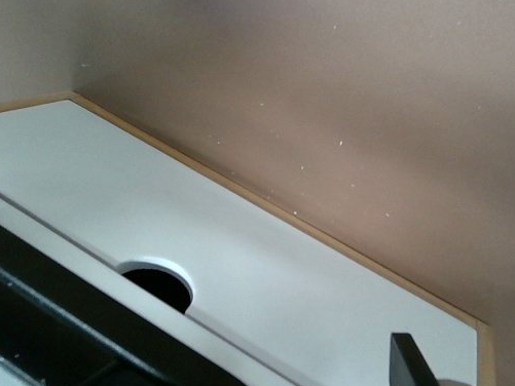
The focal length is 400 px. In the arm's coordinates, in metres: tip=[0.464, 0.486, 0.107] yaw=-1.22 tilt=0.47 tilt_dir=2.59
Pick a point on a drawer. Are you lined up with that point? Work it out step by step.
Drawer: pixel (279, 285)
Where the gripper would land: (276, 340)
Gap right in the picture ≈ -0.017 m
Gap up in the picture ≈ -0.003 m
Picture right, in the arm's axes = (cos(yaw), sin(yaw)) = (cos(-1.22), sin(-1.22)) = (0.344, -0.939)
Picture up, in the arm's axes = (-sin(yaw), cos(yaw)) = (0.939, 0.344)
Move = gap right × picture right + gap up × picture up = -0.017 × (0.344, -0.939) + (-0.003) × (0.939, 0.344) = (-0.009, 0.015) m
Goal = tip + move = (0.464, 0.486) + (-0.009, 0.015) = (0.455, 0.501) m
Distance to move = √((-0.009)² + 0.015²) = 0.017 m
Lined up (within 0.02 m)? 0.017 < 0.02, so yes
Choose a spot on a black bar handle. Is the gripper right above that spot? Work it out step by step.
Black bar handle: pixel (95, 349)
Where the gripper would land: (276, 340)
Gap right in the picture ≈ -0.042 m
Gap up in the picture ≈ 0.024 m (as if seen from straight overhead; perspective puts the point's pixel below the landing spot)
Picture right, in the arm's axes = (cos(yaw), sin(yaw)) = (cos(-1.22), sin(-1.22)) = (0.344, -0.939)
Picture up, in the arm's axes = (-sin(yaw), cos(yaw)) = (0.939, 0.344)
Move = gap right × picture right + gap up × picture up = -0.042 × (0.344, -0.939) + 0.024 × (0.939, 0.344) = (0.008, 0.048) m
Goal = tip + move = (0.464, 0.486) + (0.008, 0.048) = (0.472, 0.534) m
Distance to move = √(0.008² + 0.048²) = 0.049 m
Lined up (within 0.02 m)? 0.049 ≥ 0.02, so no
